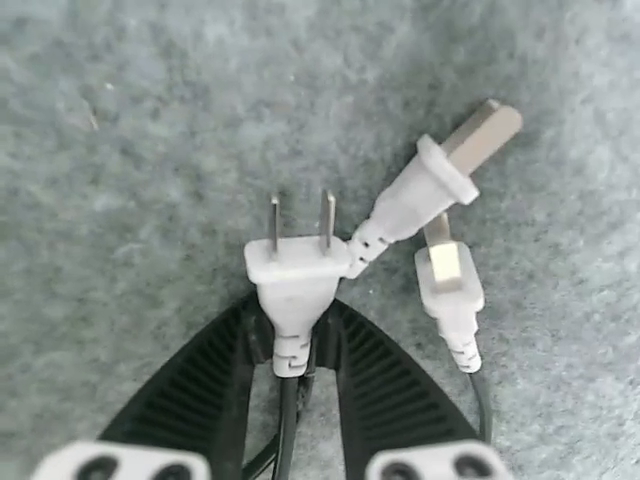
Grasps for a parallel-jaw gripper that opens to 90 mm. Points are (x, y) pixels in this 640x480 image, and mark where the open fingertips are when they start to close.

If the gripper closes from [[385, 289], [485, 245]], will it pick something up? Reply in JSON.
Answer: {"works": true}

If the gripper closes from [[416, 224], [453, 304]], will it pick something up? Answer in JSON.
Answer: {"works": false, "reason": "too_narrow"}

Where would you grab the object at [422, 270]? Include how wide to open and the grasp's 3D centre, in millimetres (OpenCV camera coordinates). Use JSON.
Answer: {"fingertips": [[369, 282], [499, 249]], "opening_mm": 41, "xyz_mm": [30, 7, 126]}

